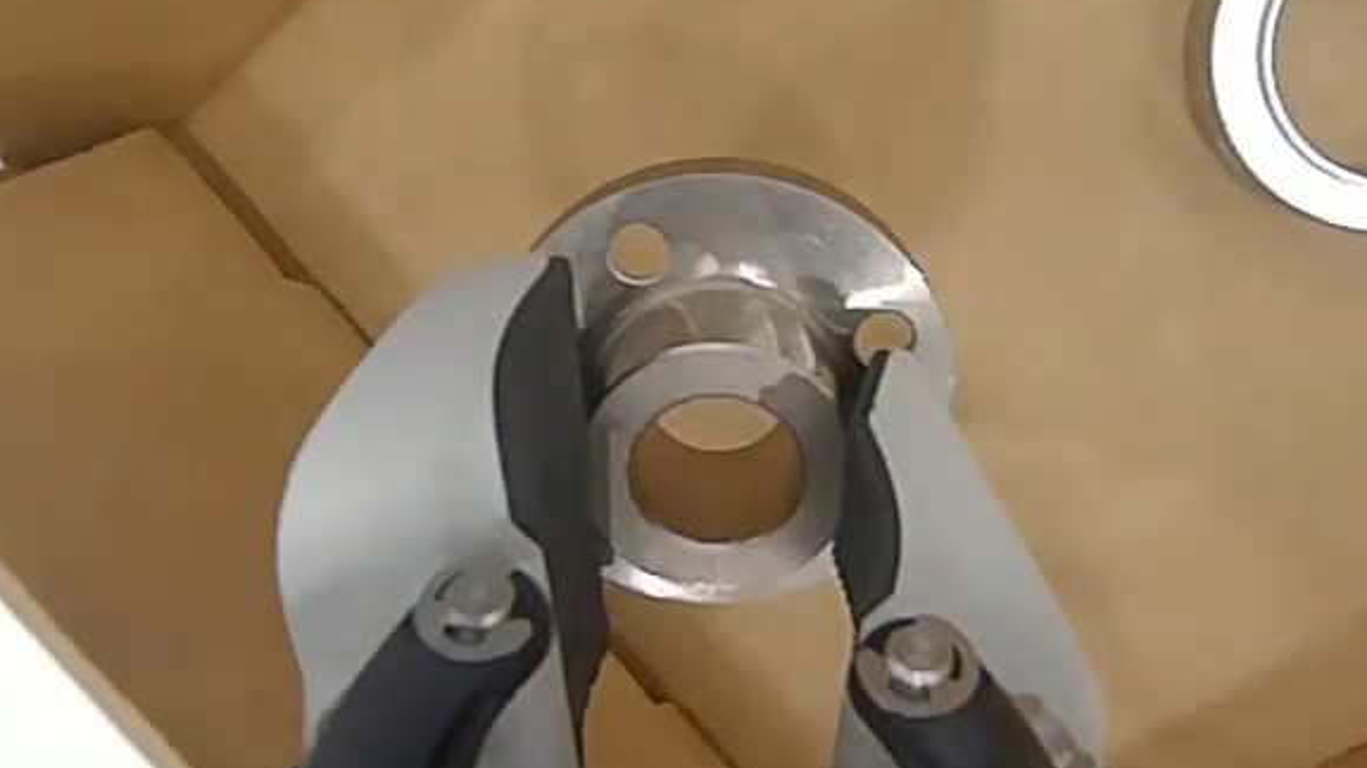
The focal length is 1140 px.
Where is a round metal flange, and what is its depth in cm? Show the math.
Position in the image: (745, 291)
Edges: (717, 166), (805, 584)
Span in the image = √((805 - 717)² + (584 - 166)²) = 427 px
Real span ≈ 4.9 cm
Depth = focal length · real span / span in the image = 1140 · 4.9 / 427 = 13.1 cm
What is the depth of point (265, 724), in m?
0.154
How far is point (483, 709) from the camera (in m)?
0.080
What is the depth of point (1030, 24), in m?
0.161
